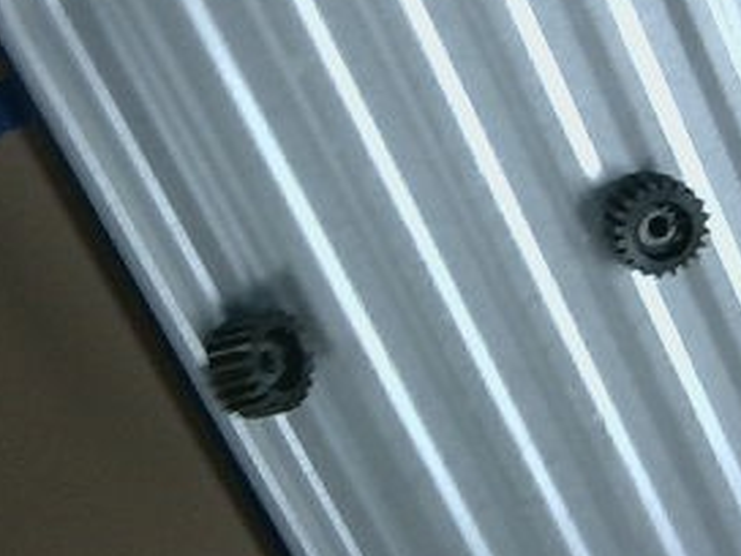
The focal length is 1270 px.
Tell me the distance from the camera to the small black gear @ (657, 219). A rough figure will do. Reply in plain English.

Roughly 0.28 meters from the viewpoint.

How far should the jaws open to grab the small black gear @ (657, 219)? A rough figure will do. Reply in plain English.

My estimate is 0.02 meters.

